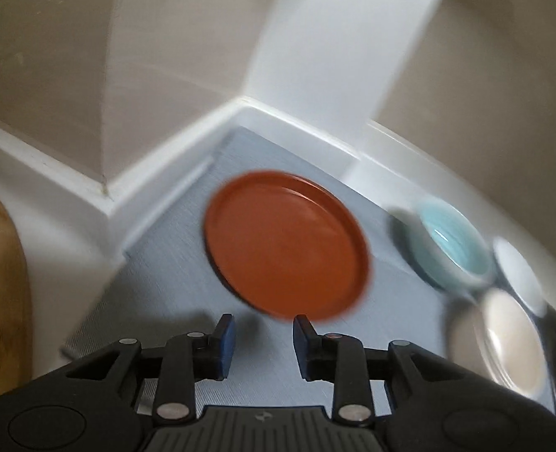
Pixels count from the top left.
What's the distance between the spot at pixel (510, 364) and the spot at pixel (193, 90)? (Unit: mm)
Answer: approximately 430 millimetres
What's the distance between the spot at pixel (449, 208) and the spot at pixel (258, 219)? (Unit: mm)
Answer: approximately 251 millimetres
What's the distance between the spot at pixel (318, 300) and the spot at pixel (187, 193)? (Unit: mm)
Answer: approximately 140 millimetres
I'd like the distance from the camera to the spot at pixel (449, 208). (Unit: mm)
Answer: approximately 353 millimetres
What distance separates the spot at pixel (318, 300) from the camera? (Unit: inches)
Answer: approximately 9.4 inches
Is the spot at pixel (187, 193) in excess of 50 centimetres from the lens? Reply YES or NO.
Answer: NO
